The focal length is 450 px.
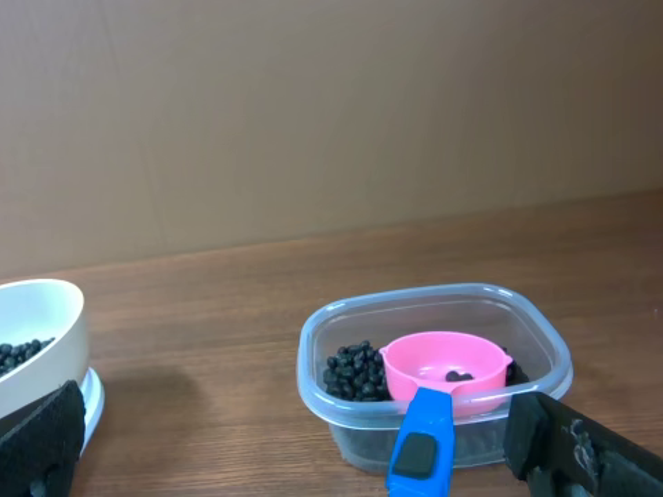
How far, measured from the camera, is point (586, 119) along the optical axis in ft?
1.928

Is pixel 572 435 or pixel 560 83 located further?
pixel 560 83

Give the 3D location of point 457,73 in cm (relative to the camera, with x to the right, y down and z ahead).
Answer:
(15.3, -21.3, 55.5)

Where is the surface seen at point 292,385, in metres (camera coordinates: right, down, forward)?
(-0.033, 0.113, 0.368)

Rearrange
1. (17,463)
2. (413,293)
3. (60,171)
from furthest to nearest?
(60,171), (413,293), (17,463)

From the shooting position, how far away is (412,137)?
0.586m

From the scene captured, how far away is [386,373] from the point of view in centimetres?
28.5

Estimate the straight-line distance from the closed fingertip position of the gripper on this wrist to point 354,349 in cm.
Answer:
24.2

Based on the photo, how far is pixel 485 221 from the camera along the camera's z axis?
1.984ft

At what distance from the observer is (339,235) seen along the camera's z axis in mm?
621

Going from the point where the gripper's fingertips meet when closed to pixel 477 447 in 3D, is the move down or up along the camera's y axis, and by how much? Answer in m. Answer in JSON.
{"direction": "down", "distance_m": 0.084}

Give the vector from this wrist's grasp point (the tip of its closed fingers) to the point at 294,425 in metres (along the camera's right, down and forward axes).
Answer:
(-0.021, 0.097, 0.235)

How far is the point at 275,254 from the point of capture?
1.938 ft

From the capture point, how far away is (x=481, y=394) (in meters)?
0.240

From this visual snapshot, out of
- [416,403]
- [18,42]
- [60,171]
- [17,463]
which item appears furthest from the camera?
[60,171]

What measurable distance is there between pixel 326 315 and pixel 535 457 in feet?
0.790

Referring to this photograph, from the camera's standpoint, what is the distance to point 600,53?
0.553 m

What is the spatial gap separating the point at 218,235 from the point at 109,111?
0.214 m

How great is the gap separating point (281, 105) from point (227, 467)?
0.418 metres

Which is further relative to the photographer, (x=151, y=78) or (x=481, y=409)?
(x=151, y=78)

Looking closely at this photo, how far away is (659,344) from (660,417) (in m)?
0.081

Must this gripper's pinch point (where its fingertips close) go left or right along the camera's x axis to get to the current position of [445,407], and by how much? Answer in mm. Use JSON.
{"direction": "right", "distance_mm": 63}

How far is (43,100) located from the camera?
0.540m

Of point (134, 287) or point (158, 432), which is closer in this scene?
point (158, 432)

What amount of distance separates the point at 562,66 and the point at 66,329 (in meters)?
0.599

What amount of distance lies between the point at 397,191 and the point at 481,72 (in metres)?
0.177

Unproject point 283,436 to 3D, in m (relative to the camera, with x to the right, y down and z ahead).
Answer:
(-0.035, 0.136, 0.322)
